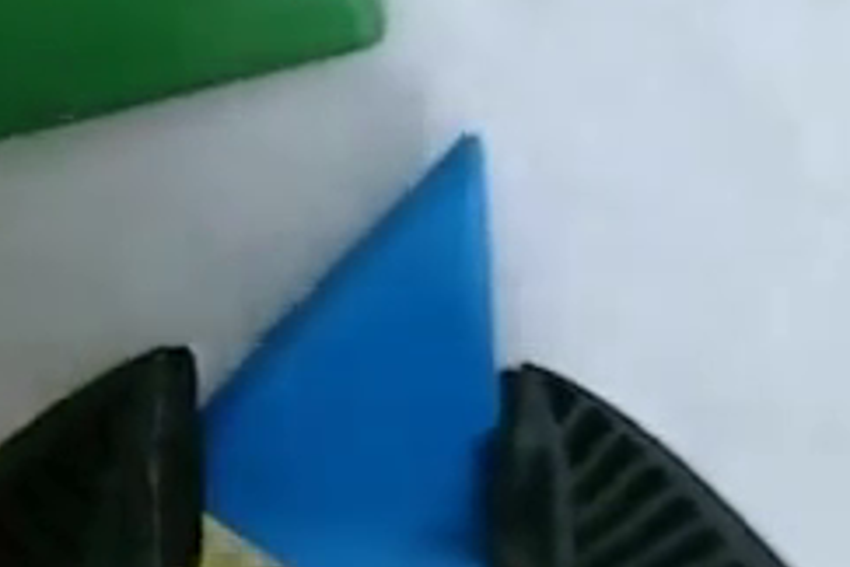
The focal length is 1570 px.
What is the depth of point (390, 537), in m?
0.12
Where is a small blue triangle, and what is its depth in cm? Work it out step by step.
Position in the image: (390, 355)
Edge pixels: (204, 437), (494, 421)
Apparent span = sqrt((494 - 204)^2 + (437 - 421)^2) = 290 px
Actual span ≈ 2.2 cm
Depth = focal length * actual span / apparent span = 1570 * 2.2 / 290 = 11.9 cm
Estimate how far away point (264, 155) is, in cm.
11.6
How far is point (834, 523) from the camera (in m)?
0.13
